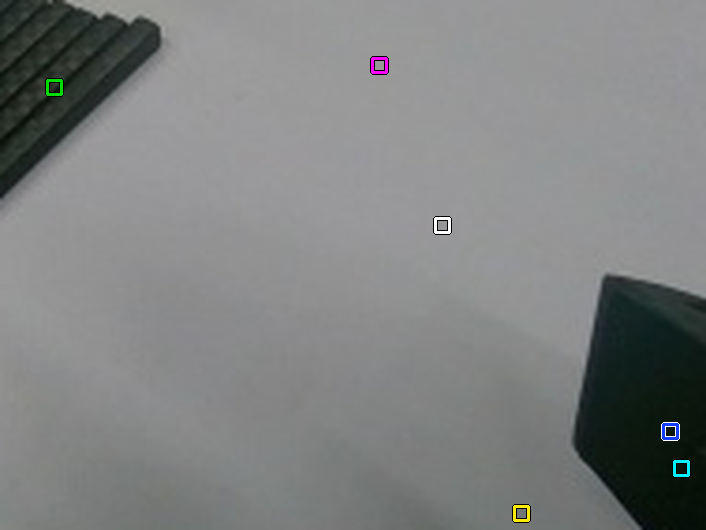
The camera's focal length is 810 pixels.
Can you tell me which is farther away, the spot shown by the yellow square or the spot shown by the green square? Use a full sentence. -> Of the spot shown by the yellow square and the spot shown by the green square, the one sitting further away is the spot shown by the green square.
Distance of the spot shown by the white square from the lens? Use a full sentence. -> The camera depth at the spot shown by the white square is 15.7 cm.
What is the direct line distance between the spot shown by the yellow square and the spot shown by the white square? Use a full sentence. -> The Euclidean distance from the spot shown by the yellow square to the spot shown by the white square measures 5.3 cm.
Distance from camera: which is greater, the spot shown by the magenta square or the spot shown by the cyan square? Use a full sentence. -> Between the spot shown by the cyan square and the spot shown by the magenta square, the one that lies farther from the camera is the spot shown by the magenta square.
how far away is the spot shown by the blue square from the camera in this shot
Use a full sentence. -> The spot shown by the blue square appears at a camera distance of 8.6 cm.
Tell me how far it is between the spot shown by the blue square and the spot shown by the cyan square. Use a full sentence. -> The spot shown by the blue square and the spot shown by the cyan square are 0.4 cm apart.
